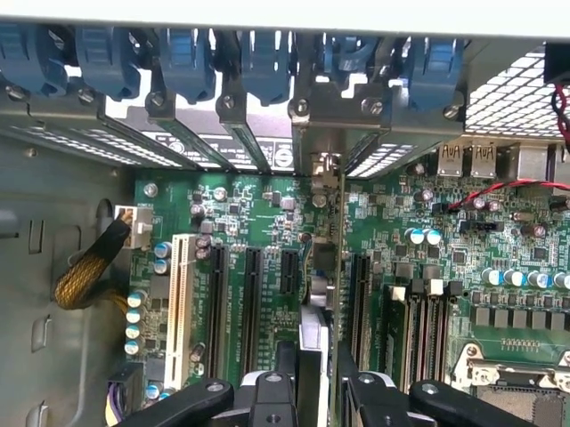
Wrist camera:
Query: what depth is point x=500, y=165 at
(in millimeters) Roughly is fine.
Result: 189
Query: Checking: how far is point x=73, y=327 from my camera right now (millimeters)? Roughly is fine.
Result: 172
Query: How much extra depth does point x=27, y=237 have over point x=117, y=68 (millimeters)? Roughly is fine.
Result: 53
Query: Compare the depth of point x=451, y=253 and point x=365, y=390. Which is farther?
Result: point x=451, y=253
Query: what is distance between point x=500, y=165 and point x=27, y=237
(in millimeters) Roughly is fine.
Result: 230
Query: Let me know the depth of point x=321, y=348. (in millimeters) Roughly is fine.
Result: 132
